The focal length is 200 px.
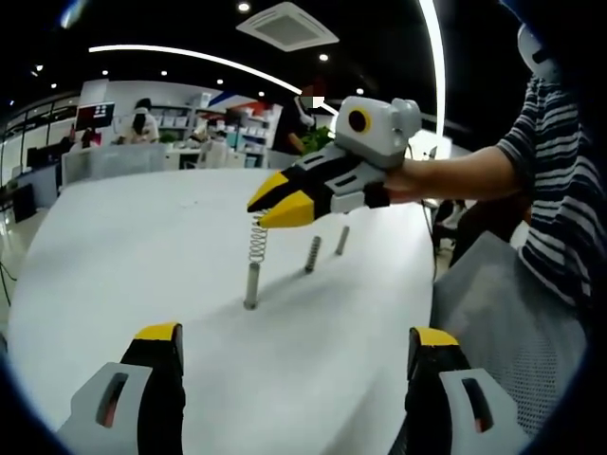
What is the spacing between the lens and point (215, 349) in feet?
0.52

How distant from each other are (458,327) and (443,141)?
17.446ft

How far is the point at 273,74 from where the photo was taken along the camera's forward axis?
144.54 inches

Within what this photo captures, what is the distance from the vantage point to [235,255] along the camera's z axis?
316 mm

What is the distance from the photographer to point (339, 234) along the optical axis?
1.633 ft

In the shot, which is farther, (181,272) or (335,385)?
(181,272)

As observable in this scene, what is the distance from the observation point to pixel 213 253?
0.31 m

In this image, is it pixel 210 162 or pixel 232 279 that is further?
pixel 210 162

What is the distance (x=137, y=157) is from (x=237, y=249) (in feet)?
3.24

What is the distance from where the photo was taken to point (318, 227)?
513 millimetres

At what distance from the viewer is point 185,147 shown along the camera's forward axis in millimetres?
2888

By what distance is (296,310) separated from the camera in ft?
0.77

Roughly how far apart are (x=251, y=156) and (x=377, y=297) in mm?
5110

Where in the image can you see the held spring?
(257, 239)

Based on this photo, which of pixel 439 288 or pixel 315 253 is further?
pixel 439 288

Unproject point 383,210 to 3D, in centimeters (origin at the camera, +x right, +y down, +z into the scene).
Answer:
(40.4, -12.0, 91.5)

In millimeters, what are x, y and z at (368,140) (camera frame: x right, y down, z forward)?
(66, -92, 172)

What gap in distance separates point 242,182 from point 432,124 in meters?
5.05
